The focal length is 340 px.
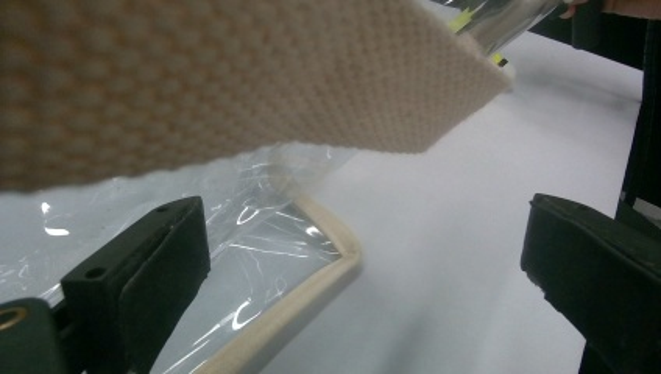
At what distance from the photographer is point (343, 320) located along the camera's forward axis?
14.7 centimetres

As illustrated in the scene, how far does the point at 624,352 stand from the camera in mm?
65

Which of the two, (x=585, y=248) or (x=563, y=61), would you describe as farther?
(x=563, y=61)

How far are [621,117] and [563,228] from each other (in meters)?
0.379

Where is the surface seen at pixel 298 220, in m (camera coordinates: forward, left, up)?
(0.177, 0.017, -0.017)

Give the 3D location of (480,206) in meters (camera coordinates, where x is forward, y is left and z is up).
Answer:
(0.215, -0.096, -0.012)

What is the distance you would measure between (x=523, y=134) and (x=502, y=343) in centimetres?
20.1

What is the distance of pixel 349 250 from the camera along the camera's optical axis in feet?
0.540

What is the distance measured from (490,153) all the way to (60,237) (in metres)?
0.273

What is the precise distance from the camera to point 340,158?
227mm

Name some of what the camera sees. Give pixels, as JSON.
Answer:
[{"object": "clear plastic bag", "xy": [258, 234]}]

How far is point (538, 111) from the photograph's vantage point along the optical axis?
1.078ft

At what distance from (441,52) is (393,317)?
123mm

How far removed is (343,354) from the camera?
13.7 cm

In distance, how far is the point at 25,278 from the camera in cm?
13.7

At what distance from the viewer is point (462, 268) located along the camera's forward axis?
0.584 ft

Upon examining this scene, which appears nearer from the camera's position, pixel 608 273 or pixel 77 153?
pixel 77 153

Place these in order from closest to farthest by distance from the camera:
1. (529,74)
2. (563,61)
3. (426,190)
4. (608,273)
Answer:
(608,273) → (426,190) → (529,74) → (563,61)
